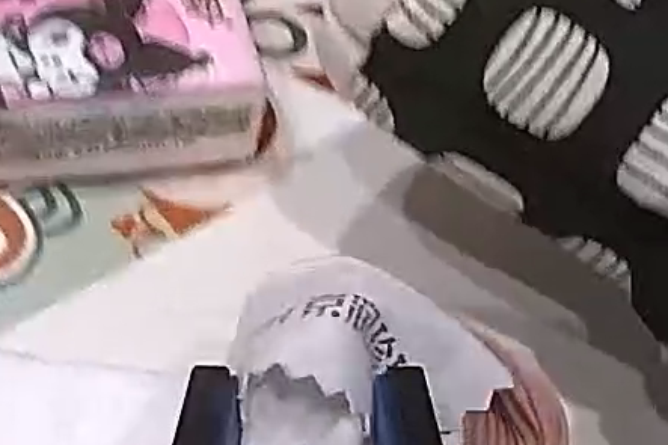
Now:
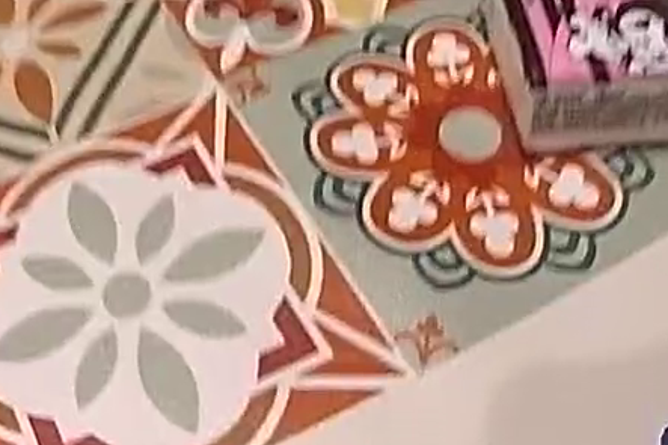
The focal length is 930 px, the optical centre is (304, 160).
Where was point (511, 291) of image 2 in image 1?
out of view
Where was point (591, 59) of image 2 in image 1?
out of view
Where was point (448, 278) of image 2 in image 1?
out of view
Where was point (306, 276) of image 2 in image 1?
out of view
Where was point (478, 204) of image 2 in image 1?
out of view
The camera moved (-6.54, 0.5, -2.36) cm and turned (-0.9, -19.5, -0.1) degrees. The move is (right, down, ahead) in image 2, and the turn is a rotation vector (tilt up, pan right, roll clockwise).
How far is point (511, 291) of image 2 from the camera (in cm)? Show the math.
Match in image 1: out of view, so can't triangulate
Depth ≈ 19.5 cm
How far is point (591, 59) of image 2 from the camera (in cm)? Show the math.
Match in image 1: out of view, so can't triangulate
Depth ≈ 19.9 cm
